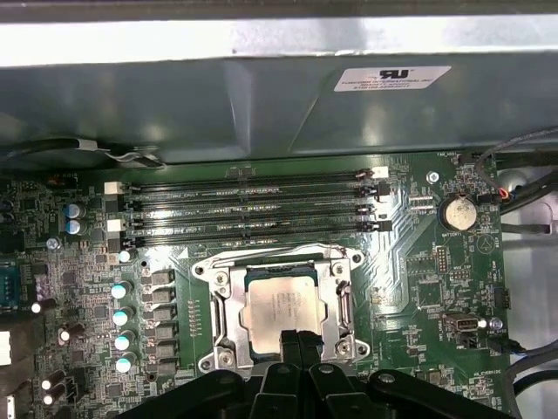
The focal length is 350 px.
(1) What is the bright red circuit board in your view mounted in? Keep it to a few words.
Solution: The board is green; it's in a metal case.
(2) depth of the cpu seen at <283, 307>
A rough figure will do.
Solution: 8in.
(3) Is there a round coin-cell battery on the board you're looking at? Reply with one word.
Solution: Yes
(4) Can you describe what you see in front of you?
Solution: I'm looking down at a green circuit board mounted inside a metal case, with a square silver processor held in a metal socket frame. Long dark memory slots run across the board above the processor, and a round coin-cell battery sits toward the right. My black gripper reaches in from the bottom, and some dark cables are visible at the sides.
